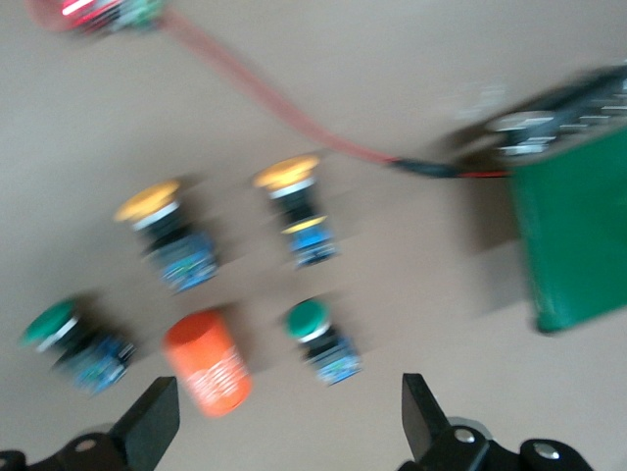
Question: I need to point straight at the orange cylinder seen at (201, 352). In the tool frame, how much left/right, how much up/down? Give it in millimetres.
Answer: 84 millimetres left and 42 millimetres down.

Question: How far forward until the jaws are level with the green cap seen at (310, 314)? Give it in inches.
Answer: Approx. 6.5 inches.

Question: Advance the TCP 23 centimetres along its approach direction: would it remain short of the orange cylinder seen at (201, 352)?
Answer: Nope.

